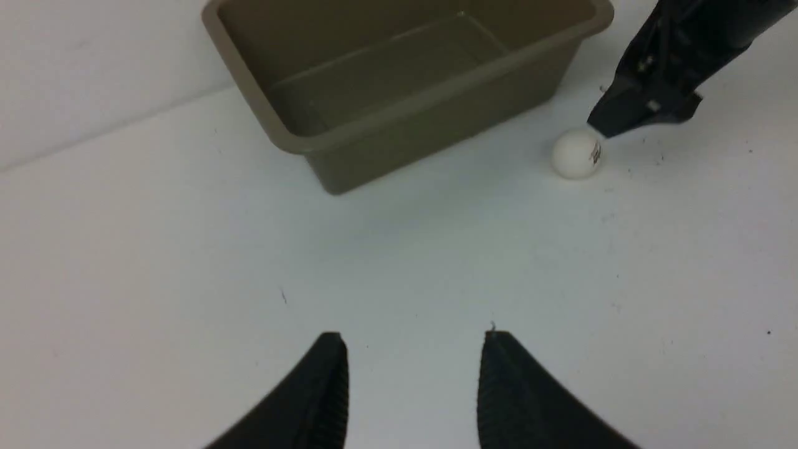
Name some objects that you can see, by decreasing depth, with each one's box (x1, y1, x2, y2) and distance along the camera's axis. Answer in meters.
brown plastic bin: [203, 0, 613, 194]; 0.554 m
white ball: [552, 129, 602, 180]; 0.466 m

